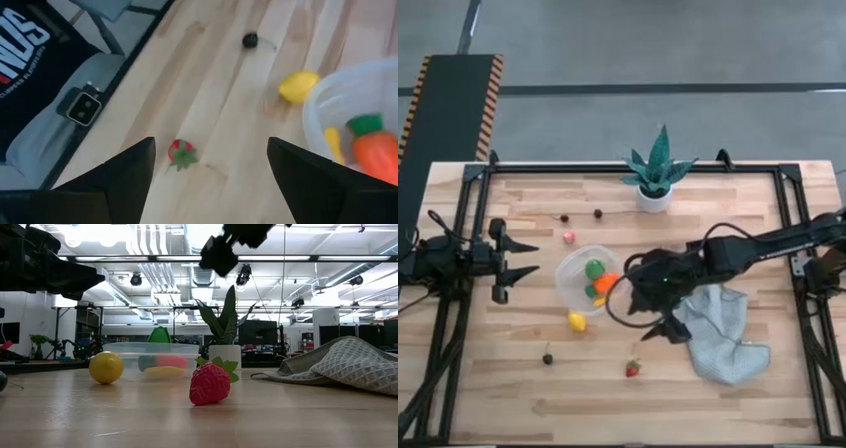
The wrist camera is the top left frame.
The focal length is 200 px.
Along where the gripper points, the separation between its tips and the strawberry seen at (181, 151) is 14.2 centimeters.
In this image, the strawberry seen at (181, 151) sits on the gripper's left.
